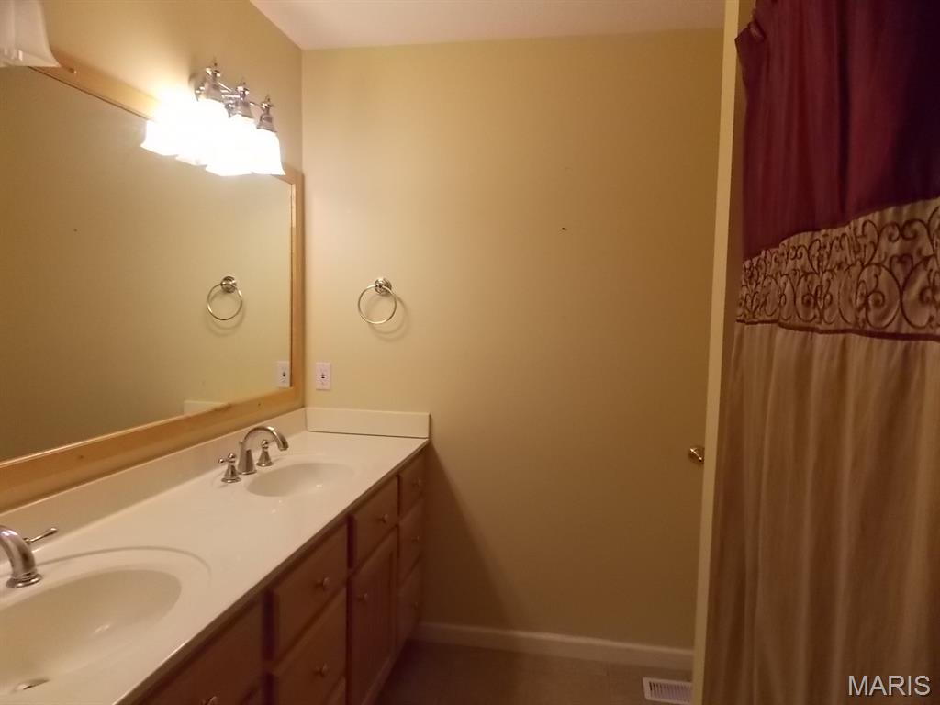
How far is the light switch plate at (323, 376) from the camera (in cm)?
262.8
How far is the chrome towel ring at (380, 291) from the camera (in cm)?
253.7
